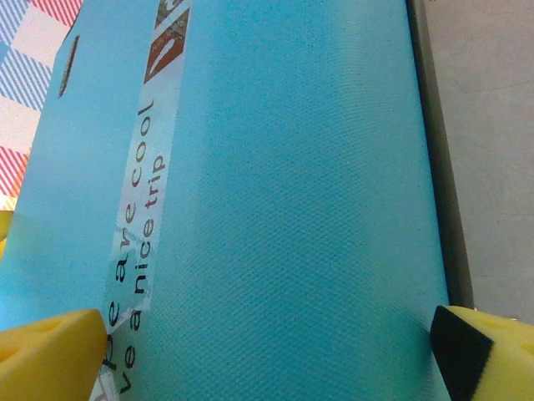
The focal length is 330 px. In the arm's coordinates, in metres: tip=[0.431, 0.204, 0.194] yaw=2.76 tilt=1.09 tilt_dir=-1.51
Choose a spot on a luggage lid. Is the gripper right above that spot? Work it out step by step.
Luggage lid: pixel (292, 209)
Where the gripper would land: (268, 325)
Offset right in the picture ≈ 0.018 m
Offset up in the picture ≈ 0.027 m
Picture right, in the arm's axes = (cos(yaw), sin(yaw)) = (cos(2.76), sin(2.76)) = (-0.928, 0.372)
Picture up, in the arm's axes = (-sin(yaw), cos(yaw)) = (-0.372, -0.928)
Move = offset right × picture right + offset up × picture up = 0.018 × (-0.928, 0.372) + 0.027 × (-0.372, -0.928) = (-0.027, -0.018) m
New position = tip + move = (0.431, 0.204) + (-0.027, -0.018) = (0.404, 0.186) m
Distance to move = √((-0.027)² + (-0.018)²) = 0.032 m
Lined up (within 0.02 m)? 0.032 ≥ 0.02, so no
